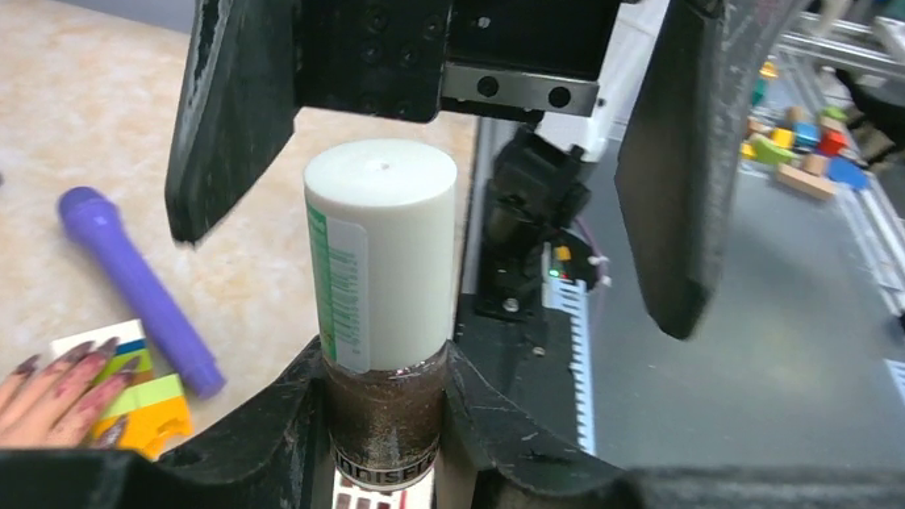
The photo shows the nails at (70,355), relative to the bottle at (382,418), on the left.
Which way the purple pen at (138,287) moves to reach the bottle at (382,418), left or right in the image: right.
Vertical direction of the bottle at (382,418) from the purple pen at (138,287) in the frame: down
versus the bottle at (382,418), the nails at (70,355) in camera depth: farther
